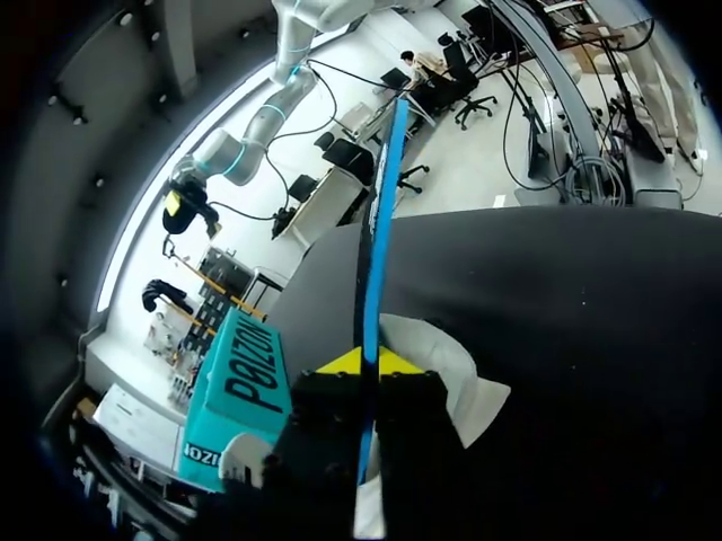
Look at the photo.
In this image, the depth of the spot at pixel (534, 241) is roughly 20.1 centimeters.
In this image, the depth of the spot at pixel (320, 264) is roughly 70.5 centimeters.
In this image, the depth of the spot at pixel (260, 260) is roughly 284.3 centimeters.
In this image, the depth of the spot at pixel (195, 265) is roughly 242.0 centimeters.
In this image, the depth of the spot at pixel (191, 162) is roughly 41.1 centimeters.
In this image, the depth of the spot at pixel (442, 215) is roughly 36.3 centimeters.
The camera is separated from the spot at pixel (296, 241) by 301.9 centimeters.
